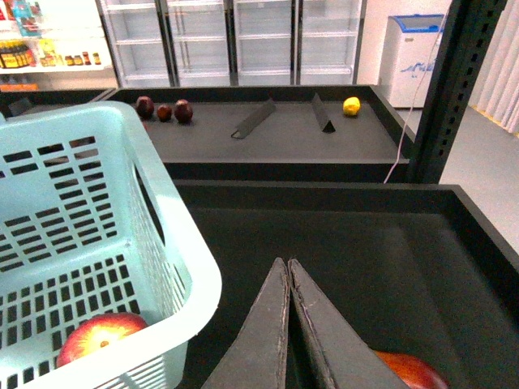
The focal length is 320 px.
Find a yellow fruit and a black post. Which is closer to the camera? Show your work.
Yellow fruit: at (350, 106), depth ≈ 127.3 cm
Black post: at (454, 81), depth ≈ 64.3 cm
Compare the depths: 64.3 < 127.3
Closer: black post
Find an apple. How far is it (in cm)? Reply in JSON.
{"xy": [98, 334], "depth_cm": 28.2}
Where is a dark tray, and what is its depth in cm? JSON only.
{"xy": [365, 244], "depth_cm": 70.3}
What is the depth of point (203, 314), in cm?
17.8
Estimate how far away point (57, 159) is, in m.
0.357
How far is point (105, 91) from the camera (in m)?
1.458
